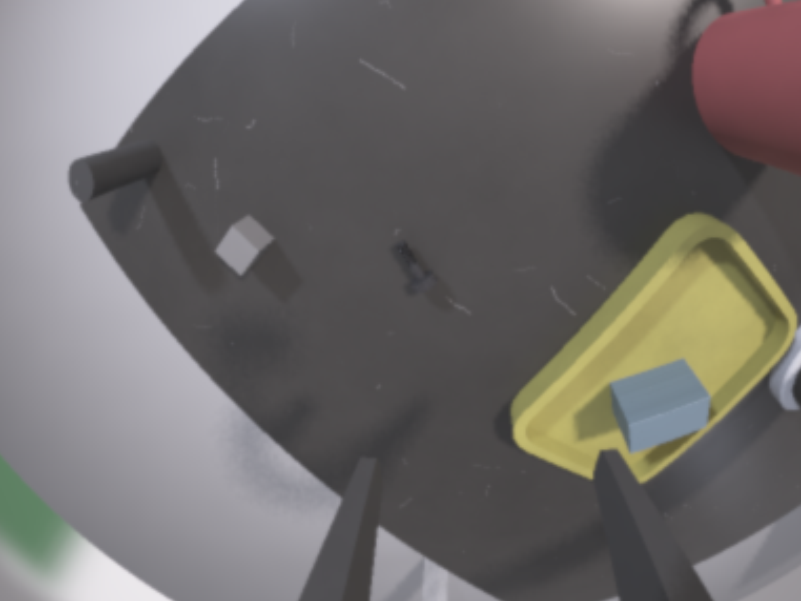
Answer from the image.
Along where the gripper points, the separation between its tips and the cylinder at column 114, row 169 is 8.2 centimetres.
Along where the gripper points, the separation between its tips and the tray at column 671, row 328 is 12.0 centimetres.
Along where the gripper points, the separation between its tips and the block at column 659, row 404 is 8.7 centimetres.
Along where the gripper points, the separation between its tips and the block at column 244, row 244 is 10.5 centimetres.
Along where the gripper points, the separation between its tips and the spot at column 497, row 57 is 12.3 centimetres.
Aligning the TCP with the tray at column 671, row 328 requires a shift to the right.
